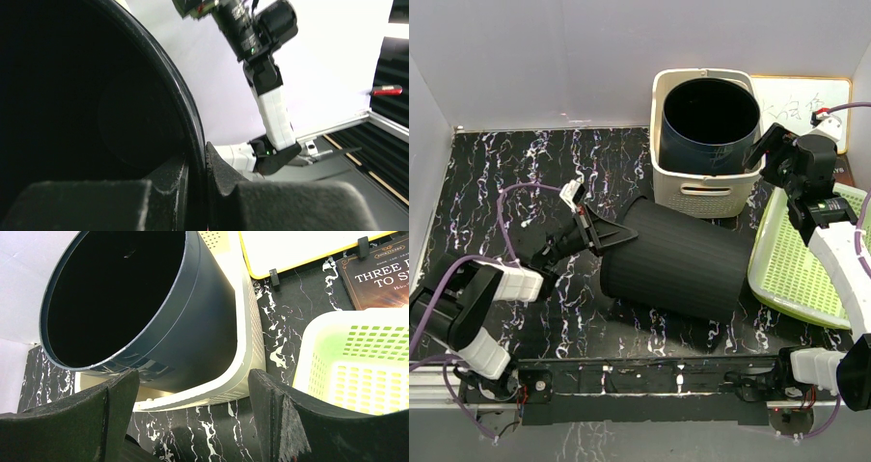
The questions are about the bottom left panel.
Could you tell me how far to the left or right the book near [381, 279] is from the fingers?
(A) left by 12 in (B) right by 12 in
B
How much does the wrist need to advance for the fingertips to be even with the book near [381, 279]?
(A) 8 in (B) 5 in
A
